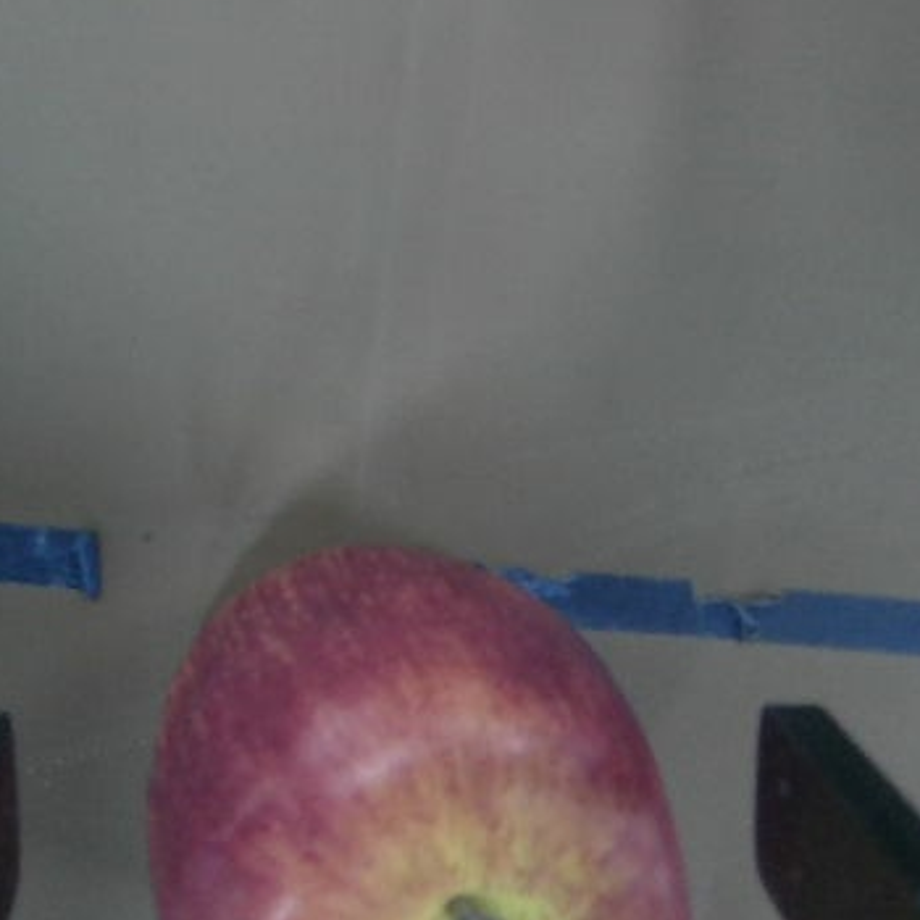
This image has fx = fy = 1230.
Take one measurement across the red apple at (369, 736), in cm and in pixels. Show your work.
Actual size ≈ 6.5 cm
Opposite edges: (161, 736), (642, 736)
Apparent size = 642 - 161 = 481 px
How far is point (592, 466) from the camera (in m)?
0.20
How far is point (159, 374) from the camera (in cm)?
18.9
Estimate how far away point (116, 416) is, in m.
0.19
